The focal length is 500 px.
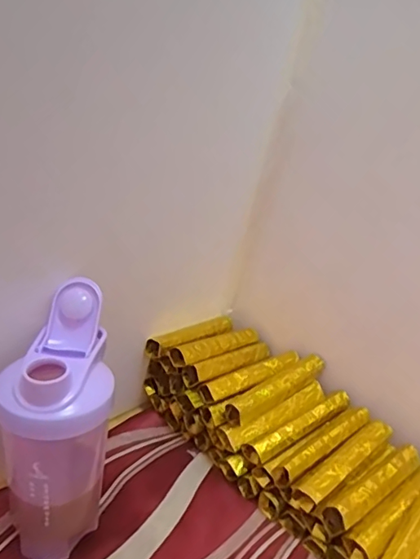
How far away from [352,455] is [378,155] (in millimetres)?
335

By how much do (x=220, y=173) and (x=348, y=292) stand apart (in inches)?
8.93

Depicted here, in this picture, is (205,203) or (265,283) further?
(265,283)

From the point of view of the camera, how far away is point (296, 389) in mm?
545

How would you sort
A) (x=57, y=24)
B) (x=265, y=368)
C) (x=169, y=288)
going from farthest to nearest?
1. (x=169, y=288)
2. (x=265, y=368)
3. (x=57, y=24)

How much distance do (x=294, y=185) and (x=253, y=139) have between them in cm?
7.9

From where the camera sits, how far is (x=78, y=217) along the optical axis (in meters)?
0.471

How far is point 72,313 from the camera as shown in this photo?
1.347 feet

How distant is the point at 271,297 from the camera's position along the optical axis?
647 mm

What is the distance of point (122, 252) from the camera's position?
0.547 m

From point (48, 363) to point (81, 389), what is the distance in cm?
3.1

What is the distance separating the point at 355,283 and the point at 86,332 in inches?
14.44

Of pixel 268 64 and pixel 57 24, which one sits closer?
pixel 57 24

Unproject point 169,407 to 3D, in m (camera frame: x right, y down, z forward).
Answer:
(-0.046, 0.142, 0.563)

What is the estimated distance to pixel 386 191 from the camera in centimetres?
60.6

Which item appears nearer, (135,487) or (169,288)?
(135,487)

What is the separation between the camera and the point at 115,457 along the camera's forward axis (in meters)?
0.511

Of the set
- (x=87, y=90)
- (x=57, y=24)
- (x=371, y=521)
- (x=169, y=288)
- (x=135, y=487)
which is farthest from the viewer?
(x=169, y=288)

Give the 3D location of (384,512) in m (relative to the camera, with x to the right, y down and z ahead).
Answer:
(0.149, 0.200, 0.444)

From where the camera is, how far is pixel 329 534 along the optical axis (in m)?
0.433

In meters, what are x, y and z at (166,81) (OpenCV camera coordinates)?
(-0.036, -0.167, 0.416)

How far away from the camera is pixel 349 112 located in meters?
0.573

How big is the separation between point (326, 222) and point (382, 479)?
0.293m
